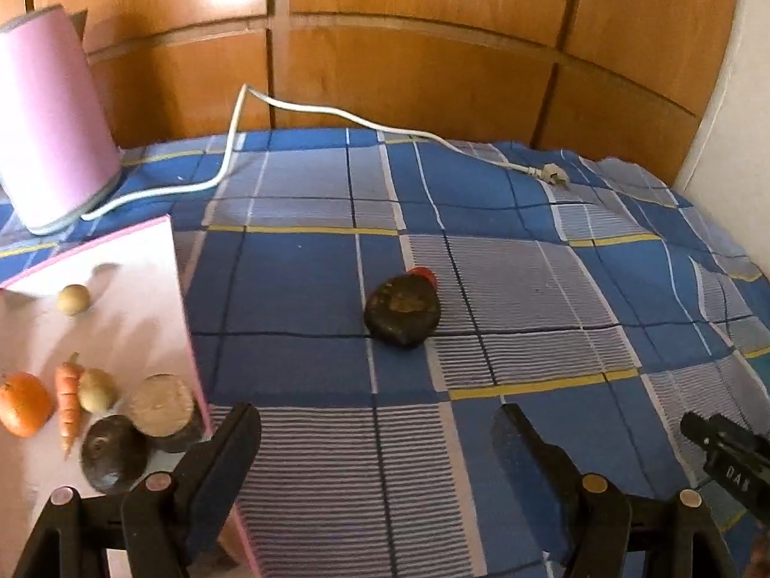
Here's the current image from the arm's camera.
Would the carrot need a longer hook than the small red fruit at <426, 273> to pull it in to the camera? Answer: no
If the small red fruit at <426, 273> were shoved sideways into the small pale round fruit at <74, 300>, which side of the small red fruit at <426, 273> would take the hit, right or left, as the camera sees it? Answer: left
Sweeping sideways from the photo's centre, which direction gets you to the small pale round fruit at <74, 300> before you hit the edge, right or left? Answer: left
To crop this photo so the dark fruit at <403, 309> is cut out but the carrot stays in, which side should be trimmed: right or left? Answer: right
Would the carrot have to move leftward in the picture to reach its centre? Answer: no
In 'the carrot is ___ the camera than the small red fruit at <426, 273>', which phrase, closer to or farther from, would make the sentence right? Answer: closer to
